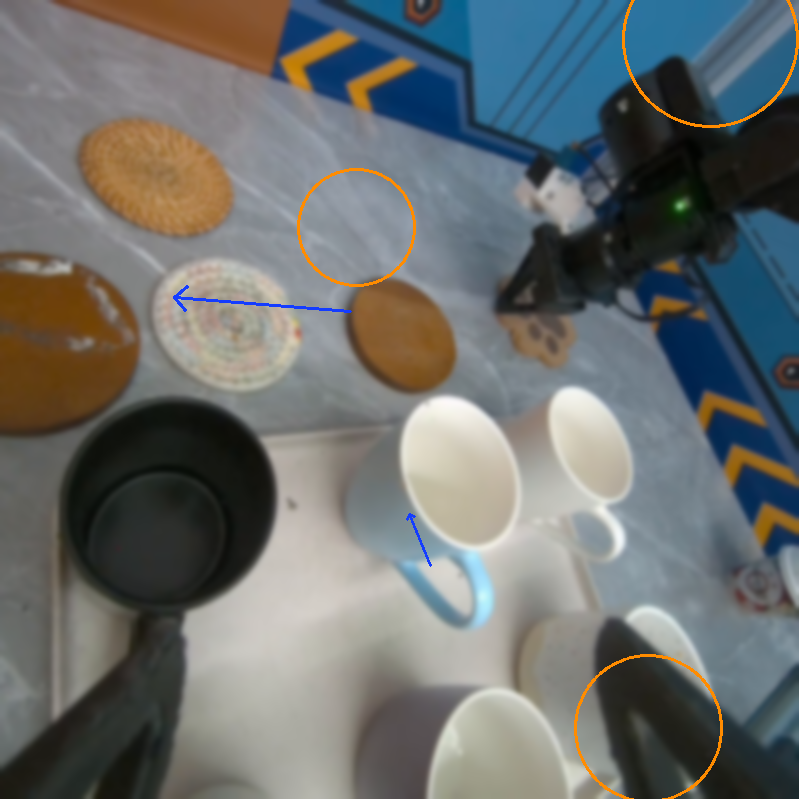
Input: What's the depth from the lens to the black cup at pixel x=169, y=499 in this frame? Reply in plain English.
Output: The camera sees the black cup at pixel x=169, y=499 at a depth of 0.262 m.
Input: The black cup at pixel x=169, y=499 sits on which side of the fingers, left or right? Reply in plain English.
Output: Relative to the gripper, the black cup at pixel x=169, y=499 is on the left.
